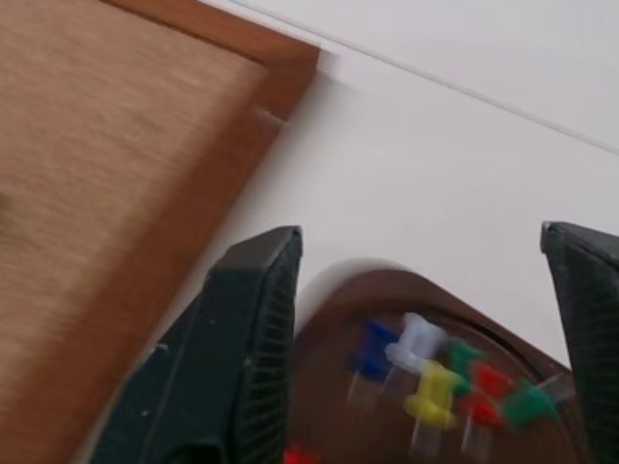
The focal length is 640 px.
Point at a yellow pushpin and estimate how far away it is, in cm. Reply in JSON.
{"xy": [429, 405], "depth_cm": 15.5}
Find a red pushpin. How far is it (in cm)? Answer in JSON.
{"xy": [490, 385], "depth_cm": 16.1}
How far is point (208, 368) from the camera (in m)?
0.065
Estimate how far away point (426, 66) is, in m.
0.257
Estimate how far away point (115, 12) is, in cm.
22.3
